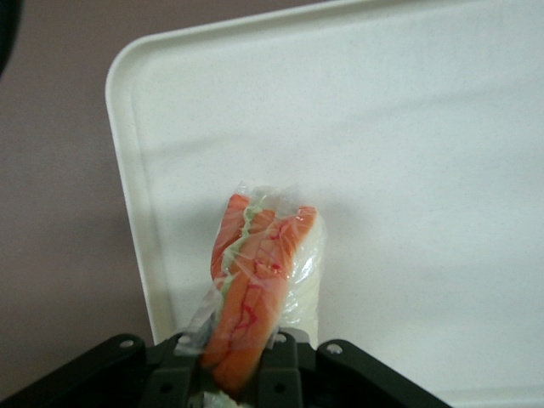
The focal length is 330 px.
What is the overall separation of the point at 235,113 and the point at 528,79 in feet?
0.560

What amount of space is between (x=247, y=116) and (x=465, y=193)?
141mm

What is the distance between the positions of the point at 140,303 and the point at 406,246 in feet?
0.606

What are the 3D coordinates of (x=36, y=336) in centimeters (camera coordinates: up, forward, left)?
(-9.5, 24.4, 17.7)

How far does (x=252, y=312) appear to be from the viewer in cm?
12.4

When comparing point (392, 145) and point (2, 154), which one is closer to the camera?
point (392, 145)

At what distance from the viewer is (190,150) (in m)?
0.210

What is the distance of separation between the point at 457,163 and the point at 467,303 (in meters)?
0.090

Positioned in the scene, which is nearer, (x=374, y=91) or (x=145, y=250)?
(x=374, y=91)

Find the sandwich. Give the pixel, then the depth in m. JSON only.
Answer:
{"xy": [261, 290], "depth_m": 0.134}

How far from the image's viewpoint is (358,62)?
0.194 meters

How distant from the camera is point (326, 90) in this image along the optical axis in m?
0.198

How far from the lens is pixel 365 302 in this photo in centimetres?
21.5

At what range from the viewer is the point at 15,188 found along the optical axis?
22.8 centimetres

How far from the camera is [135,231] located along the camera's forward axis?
0.215m

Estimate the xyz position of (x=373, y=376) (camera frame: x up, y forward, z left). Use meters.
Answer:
(-0.049, 0.097, -0.029)

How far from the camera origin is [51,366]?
24.7 centimetres

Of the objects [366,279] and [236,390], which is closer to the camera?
[236,390]
